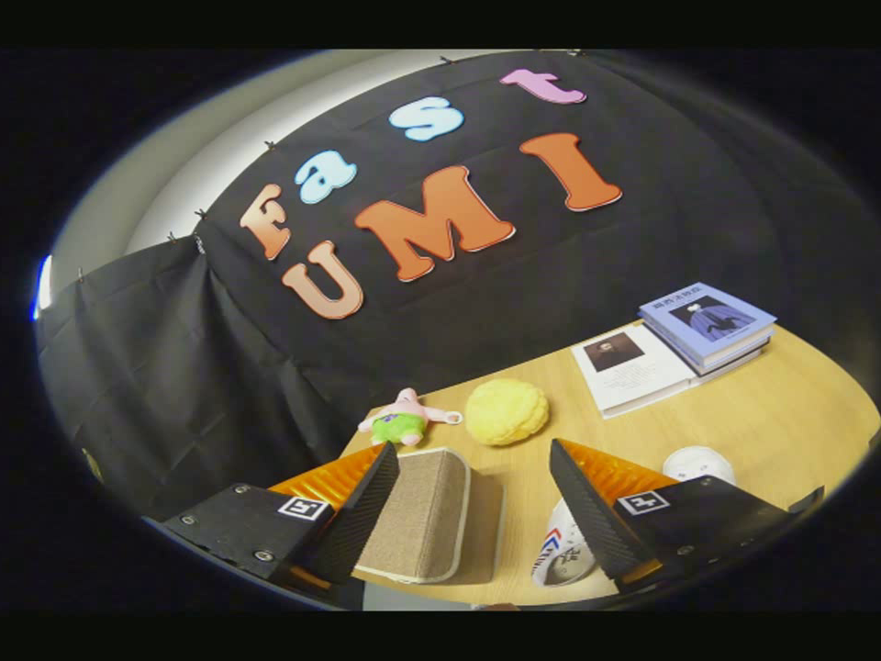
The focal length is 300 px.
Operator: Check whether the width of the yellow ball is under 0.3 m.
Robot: Yes.
